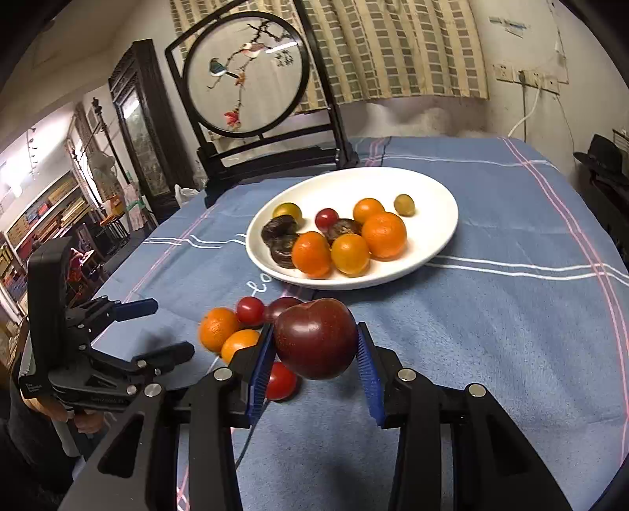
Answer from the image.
Input: Compare the dark red plum at 317,343 with the white oval plate at 426,226: which one is closer to the camera?
Output: The dark red plum sits closer.
Input: Width of the dark red plum at 317,343 greater than 0.72 inches?
Output: yes
Input: If I'm looking through this camera, how far away is the round embroidered screen at 244,79? A rough figure will do.
Output: The round embroidered screen at 244,79 sits about 14 inches away.
